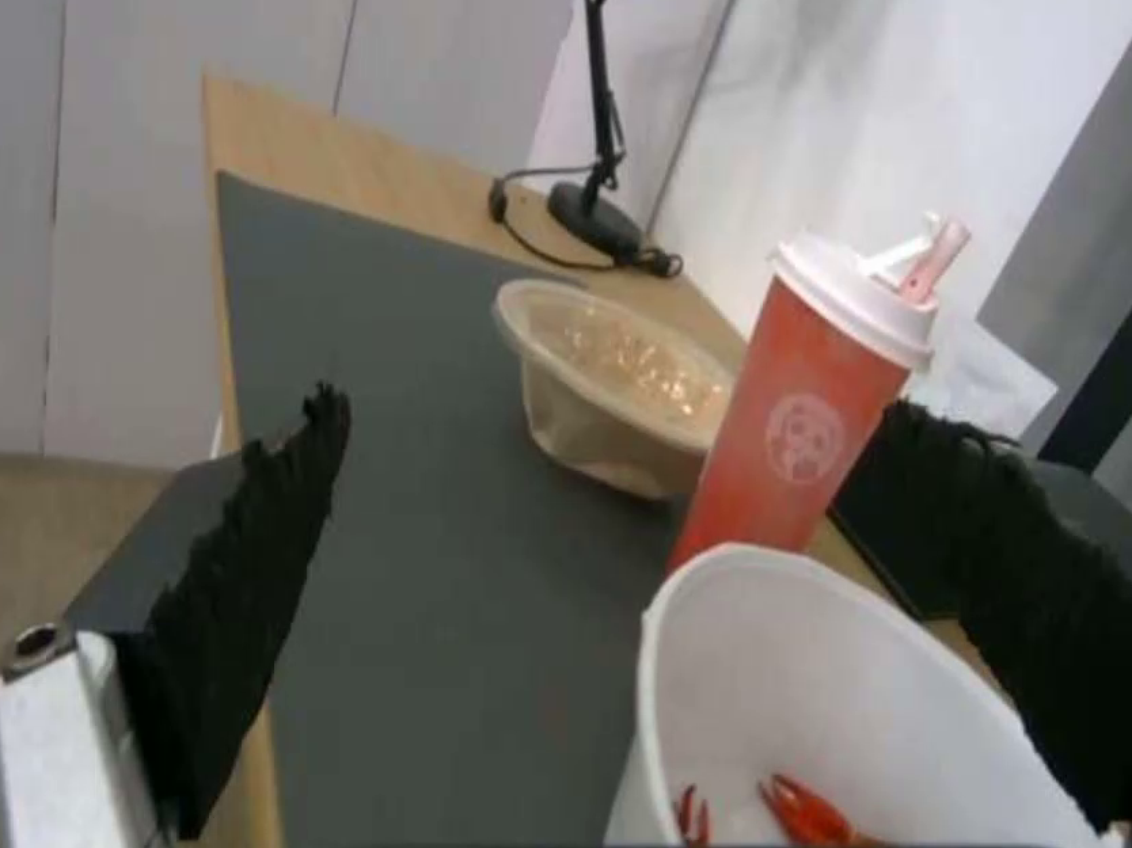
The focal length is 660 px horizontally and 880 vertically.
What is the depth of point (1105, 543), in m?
0.082
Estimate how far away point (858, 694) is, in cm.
31.1
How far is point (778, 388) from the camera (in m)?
0.326
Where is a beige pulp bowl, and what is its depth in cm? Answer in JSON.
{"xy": [642, 380], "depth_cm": 52.9}
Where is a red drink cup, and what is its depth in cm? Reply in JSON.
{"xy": [836, 343], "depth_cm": 31.0}
